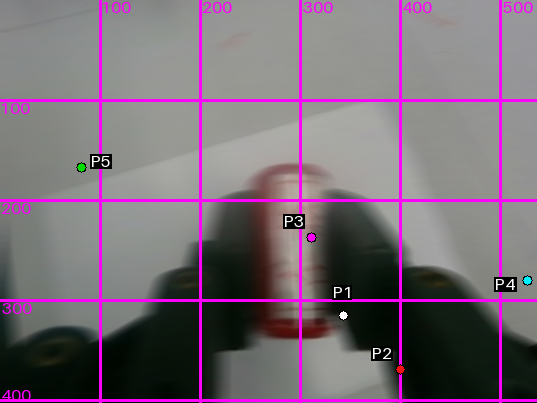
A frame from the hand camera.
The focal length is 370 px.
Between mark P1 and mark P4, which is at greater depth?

Mark P4 is the farther one.

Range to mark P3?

Its depth is about 8.9 cm.

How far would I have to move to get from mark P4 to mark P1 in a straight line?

10.6 cm or so.

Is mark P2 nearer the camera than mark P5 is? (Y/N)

Y

